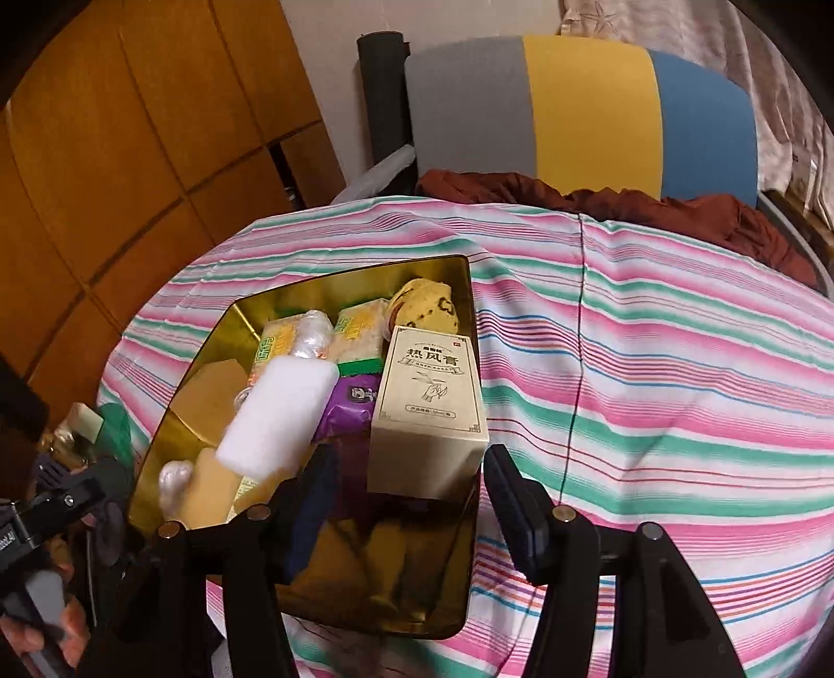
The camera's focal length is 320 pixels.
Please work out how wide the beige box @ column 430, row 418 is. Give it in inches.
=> Roughly 1.7 inches.
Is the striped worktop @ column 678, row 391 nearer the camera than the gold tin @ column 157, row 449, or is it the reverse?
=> Going with the striped worktop.
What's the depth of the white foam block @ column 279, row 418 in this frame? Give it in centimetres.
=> Estimated at 19.5 centimetres.
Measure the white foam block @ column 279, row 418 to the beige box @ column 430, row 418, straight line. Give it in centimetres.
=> About 11.9 centimetres.
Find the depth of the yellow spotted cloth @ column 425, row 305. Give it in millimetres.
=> Approximately 235 millimetres.
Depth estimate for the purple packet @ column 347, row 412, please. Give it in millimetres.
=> I'd say 217 millimetres.
